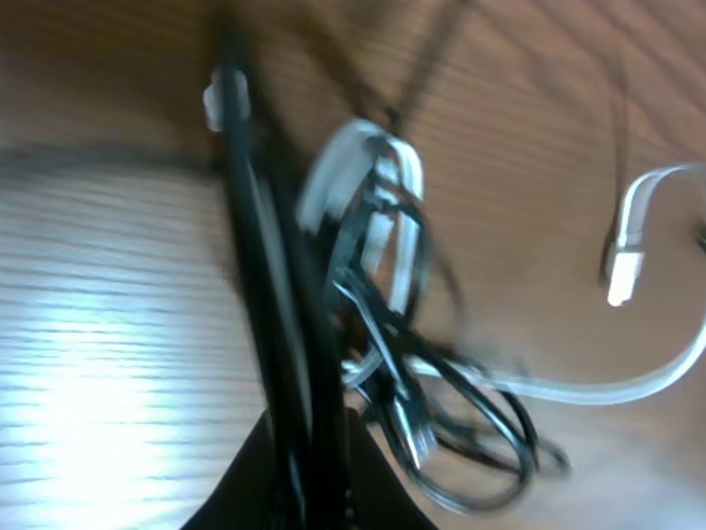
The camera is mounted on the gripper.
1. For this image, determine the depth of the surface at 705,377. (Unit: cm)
36.3 cm
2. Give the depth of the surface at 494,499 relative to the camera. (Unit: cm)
27.5 cm
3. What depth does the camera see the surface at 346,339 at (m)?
0.180 m
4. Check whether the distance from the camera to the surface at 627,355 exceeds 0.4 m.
No
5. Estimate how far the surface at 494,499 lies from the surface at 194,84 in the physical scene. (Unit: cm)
26.5 cm
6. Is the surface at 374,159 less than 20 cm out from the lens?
Yes
